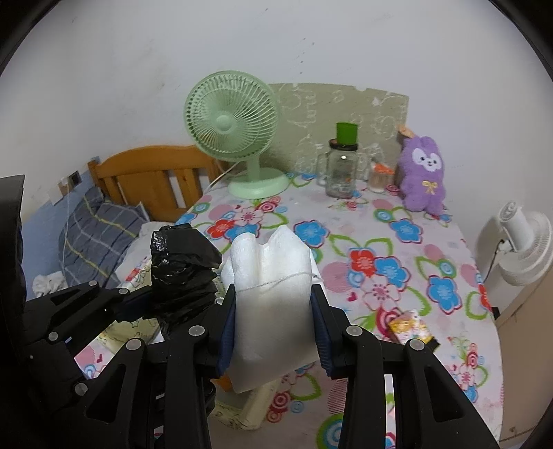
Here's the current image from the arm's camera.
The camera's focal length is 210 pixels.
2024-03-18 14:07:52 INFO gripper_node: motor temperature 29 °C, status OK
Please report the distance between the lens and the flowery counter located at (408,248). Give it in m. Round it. 0.37
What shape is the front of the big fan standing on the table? The front of the fan is round.
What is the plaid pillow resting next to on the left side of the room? A wooden headboard or chair back
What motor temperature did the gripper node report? 29 °C
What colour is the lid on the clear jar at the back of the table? The lid is green.
